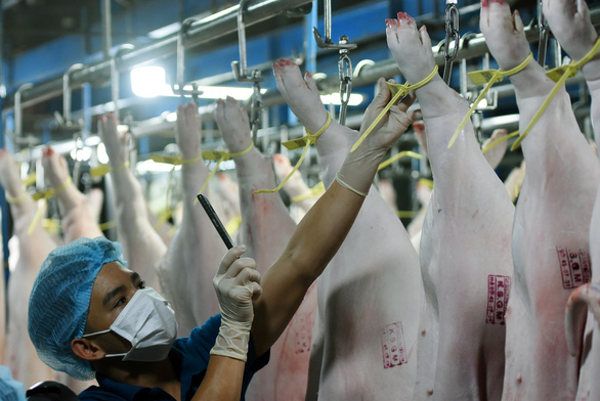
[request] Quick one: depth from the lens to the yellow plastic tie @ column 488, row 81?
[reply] 176.9 cm
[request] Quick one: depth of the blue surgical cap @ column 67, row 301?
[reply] 205.0 cm
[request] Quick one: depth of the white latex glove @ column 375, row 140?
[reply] 191.1 cm
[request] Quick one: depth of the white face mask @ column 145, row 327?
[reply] 202.6 cm
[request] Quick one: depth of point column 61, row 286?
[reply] 204.9 cm
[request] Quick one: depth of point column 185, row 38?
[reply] 250.2 cm
